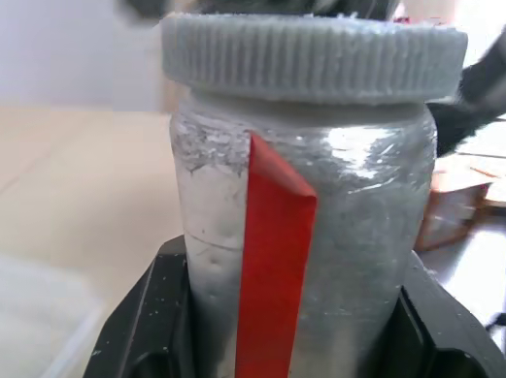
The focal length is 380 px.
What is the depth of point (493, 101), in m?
0.305
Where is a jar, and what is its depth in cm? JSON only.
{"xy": [332, 91], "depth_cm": 5.3}
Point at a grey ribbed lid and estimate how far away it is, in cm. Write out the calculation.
Position in the image: (214, 60)
Endpoints: (163, 54), (461, 64)
Apparent size = √((461 - 163)² + (64 - 54)²) = 298 px
Physical size ≈ 4.6 cm
Distance = focal length × physical size / apparent size = 380 × 4.6 / 298 = 5.9 cm
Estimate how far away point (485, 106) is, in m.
0.311
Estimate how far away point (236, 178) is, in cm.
5.7
